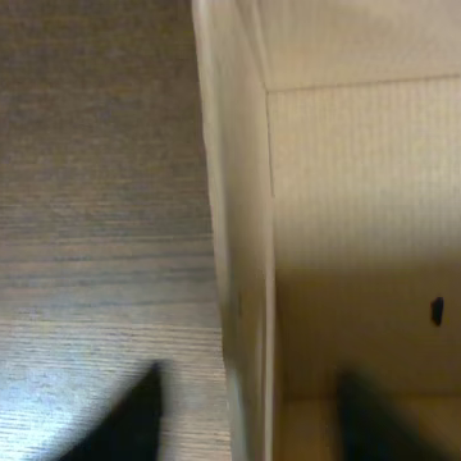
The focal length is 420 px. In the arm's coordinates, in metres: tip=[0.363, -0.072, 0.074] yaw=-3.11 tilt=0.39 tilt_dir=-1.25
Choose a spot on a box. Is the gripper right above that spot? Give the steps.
Box: at (436, 129)
Going straight down, the gripper lands at: (276, 294)
Gap right in the image ≈ 0.063 m
Gap up in the image ≈ 0.069 m
Image right, in the arm's axes = (cos(yaw), sin(yaw)) = (cos(-3.11), sin(-3.11)) = (-1.000, -0.032)
Image up, in the arm's axes = (-sin(yaw), cos(yaw)) = (0.032, -1.000)
Move = gap right × image right + gap up × image up = 0.063 × (-1.000, -0.032) + 0.069 × (0.032, -1.000) = (-0.061, -0.071) m
Target = tip + move = (0.363, -0.072) + (-0.061, -0.071) = (0.302, -0.143) m
Distance to move = √((-0.061)² + (-0.071)²) = 0.094 m
Lined up (within 0.02 m)? 0.094 ≥ 0.02, so no
